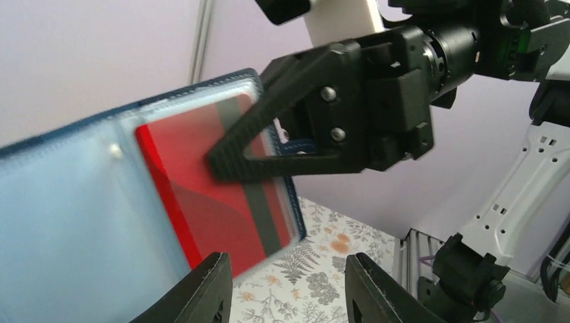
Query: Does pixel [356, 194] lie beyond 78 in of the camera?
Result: No
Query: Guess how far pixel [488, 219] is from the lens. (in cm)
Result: 41.1 cm
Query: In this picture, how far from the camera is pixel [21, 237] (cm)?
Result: 10.5 cm
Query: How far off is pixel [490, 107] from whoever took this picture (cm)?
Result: 65.2 cm
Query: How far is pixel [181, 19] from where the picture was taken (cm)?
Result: 77.7 cm
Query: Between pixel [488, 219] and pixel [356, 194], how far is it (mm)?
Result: 405 mm
